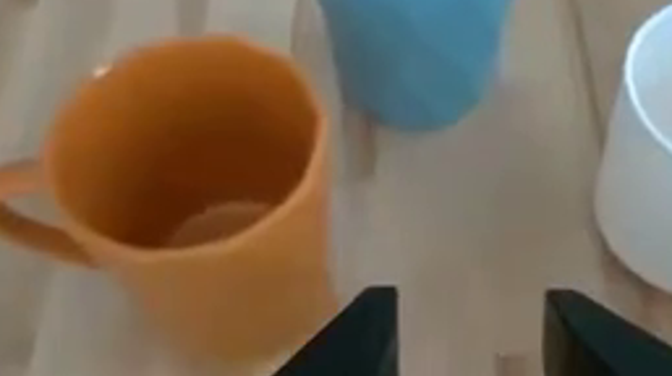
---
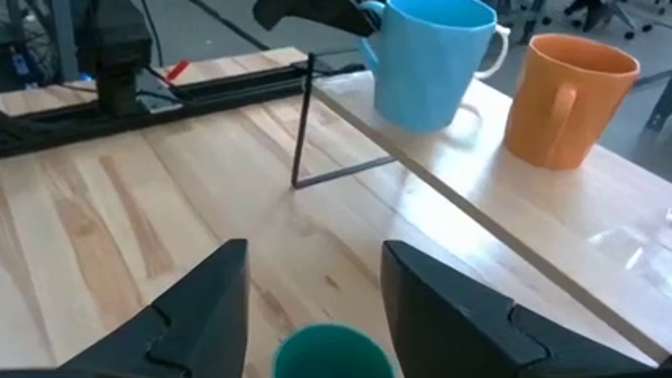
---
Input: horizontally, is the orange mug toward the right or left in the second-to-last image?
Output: Left.
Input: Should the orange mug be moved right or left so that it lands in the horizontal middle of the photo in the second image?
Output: Left.
